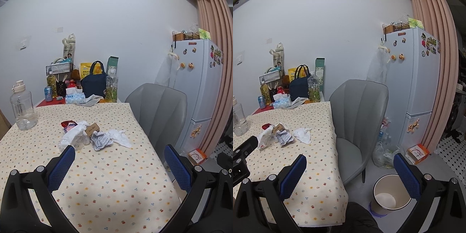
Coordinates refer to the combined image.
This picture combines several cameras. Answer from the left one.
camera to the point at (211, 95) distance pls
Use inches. 33.5
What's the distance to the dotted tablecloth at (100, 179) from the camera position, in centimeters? 25.1
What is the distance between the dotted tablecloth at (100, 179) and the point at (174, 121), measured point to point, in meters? 0.541
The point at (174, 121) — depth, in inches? 23.8
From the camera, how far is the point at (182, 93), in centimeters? 61.8
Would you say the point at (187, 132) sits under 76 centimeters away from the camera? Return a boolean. false
